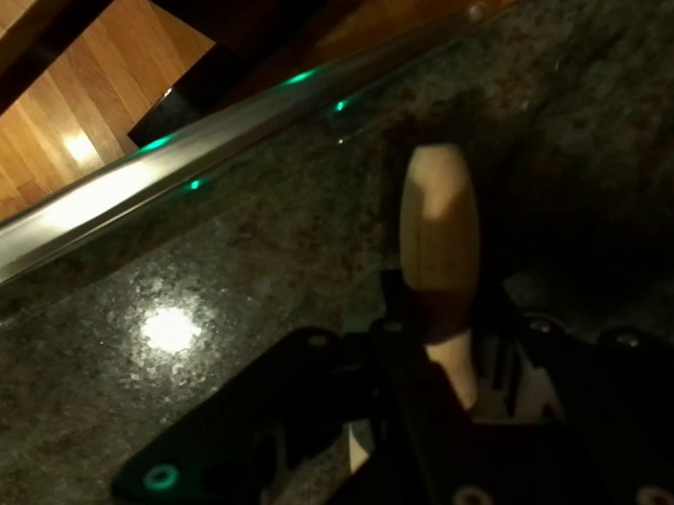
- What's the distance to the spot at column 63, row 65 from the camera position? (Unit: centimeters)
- About 108.0cm
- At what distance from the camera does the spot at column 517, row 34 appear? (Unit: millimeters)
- About 172mm
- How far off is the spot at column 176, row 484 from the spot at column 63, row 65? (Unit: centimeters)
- About 121.6cm
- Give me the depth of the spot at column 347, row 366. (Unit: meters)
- About 0.120m
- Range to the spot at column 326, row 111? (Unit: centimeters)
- About 18.6cm
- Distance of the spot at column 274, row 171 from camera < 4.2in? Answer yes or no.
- No
